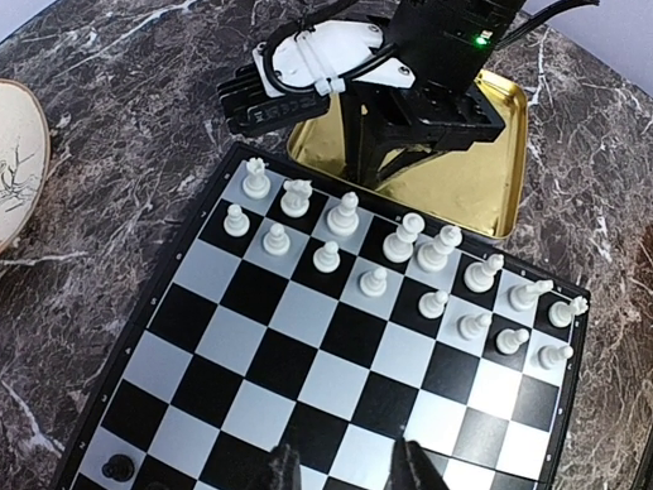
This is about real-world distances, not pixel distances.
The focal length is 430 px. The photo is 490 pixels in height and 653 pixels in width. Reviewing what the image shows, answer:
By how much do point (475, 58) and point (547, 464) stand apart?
24.2cm

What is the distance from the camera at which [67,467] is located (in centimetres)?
19.4

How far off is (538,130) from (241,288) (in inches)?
11.69

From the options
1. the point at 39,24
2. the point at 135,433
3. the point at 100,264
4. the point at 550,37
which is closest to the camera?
the point at 135,433

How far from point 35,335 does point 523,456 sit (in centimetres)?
31.7

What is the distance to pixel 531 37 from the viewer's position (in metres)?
0.420

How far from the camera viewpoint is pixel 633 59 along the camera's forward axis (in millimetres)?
453

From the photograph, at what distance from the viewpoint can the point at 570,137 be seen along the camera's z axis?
0.360 metres

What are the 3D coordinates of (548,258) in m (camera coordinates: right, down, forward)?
(0.170, 0.011, 0.303)

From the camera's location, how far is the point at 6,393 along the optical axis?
0.217 meters

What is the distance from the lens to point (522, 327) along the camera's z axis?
25.9 centimetres

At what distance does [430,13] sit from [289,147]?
0.145 meters

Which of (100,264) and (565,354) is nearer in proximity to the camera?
(565,354)

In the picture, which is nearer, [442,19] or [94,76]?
[442,19]

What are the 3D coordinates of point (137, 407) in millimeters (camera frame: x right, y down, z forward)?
(-106, 91, 215)

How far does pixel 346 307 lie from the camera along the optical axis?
0.830 feet

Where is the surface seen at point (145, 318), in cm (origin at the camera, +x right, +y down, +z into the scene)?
(-10.5, 4.3, 23.6)

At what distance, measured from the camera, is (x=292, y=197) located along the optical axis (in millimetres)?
263

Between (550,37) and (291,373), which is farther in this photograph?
(550,37)

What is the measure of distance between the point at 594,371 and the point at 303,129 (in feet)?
0.934

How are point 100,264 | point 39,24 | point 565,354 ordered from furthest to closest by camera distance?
1. point 39,24
2. point 100,264
3. point 565,354

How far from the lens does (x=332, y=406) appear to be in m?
0.229

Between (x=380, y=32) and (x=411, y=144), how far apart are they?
0.219 ft
